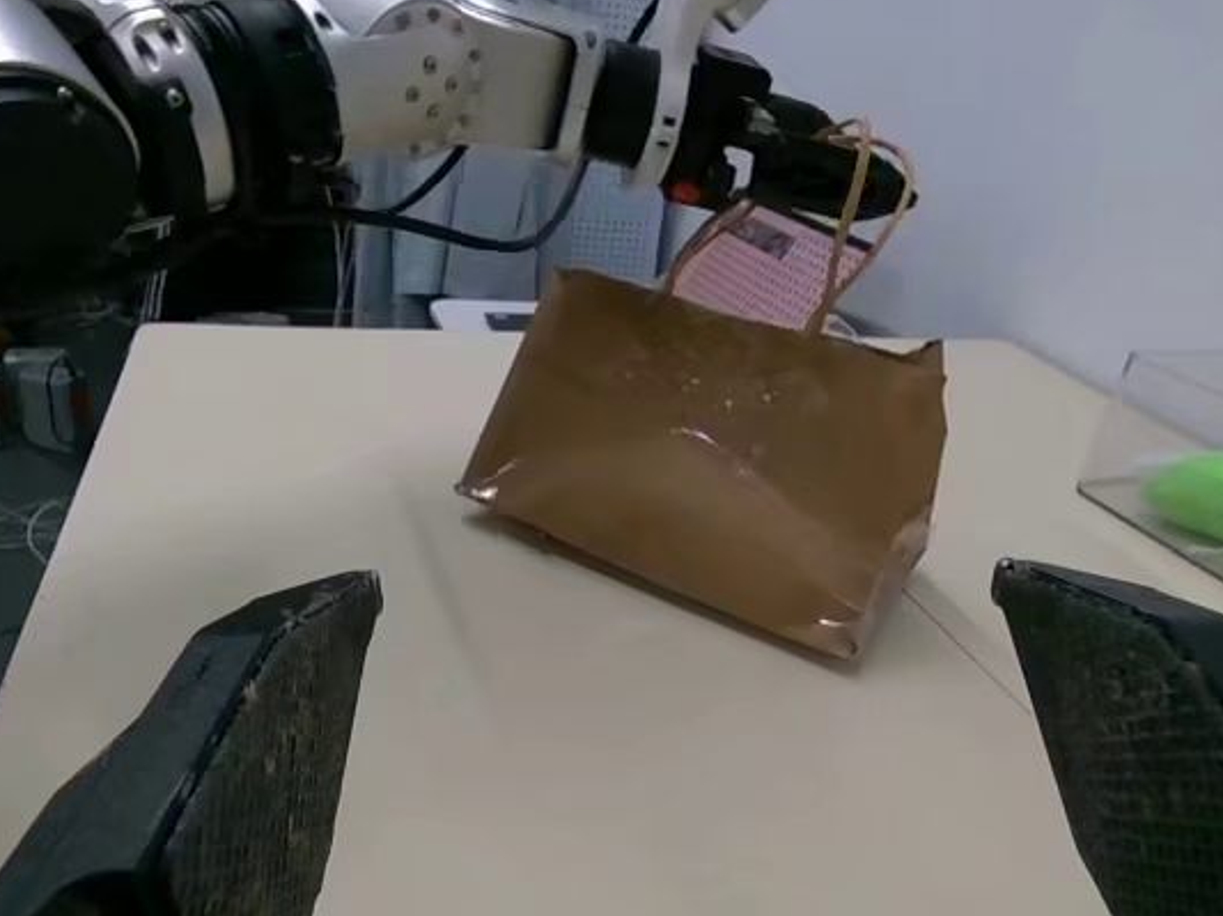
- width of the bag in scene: 13 centimeters
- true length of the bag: 20 centimeters
